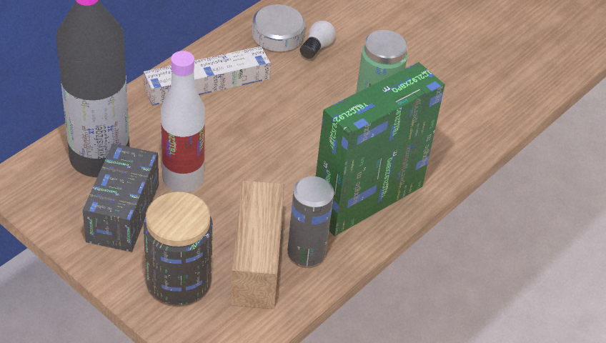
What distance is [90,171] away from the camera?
1700mm

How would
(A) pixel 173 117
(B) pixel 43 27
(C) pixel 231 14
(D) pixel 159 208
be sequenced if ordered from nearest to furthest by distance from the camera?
(D) pixel 159 208 → (A) pixel 173 117 → (B) pixel 43 27 → (C) pixel 231 14

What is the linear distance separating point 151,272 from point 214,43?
0.514 meters

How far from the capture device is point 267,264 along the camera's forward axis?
1.526m

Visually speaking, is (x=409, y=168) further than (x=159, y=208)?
Yes

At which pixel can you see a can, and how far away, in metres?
(278, 28), 1.902 metres

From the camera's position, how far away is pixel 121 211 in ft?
5.178

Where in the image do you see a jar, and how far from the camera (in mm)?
(178, 248), 1478 mm

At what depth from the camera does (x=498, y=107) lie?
1.865m

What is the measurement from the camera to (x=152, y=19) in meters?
2.394

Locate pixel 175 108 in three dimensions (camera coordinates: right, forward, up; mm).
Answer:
(-171, 1589, 84)

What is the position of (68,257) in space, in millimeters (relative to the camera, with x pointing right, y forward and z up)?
(-318, 1607, -117)

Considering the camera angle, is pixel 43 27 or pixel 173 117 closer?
pixel 173 117

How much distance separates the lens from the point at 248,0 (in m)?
2.623

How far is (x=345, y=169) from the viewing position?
1.564m

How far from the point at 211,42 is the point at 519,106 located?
1.654 ft

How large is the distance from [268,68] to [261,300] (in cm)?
44.1

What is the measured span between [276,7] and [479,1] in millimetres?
364

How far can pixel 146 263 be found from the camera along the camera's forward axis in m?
1.535
